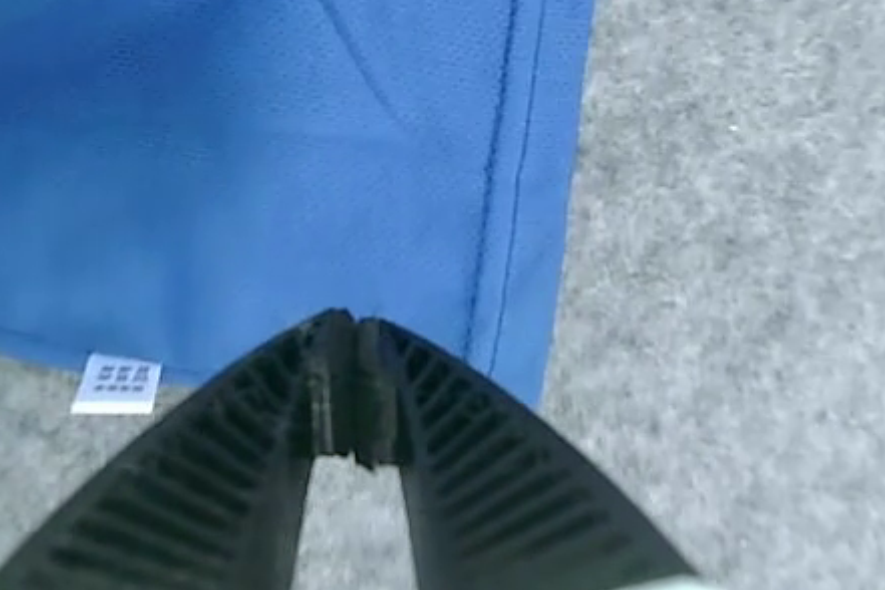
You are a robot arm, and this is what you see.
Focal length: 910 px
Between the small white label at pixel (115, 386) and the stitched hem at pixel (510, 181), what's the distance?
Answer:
It's about 9.1 centimetres.
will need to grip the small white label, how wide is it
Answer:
Approximately 1.5 centimetres.
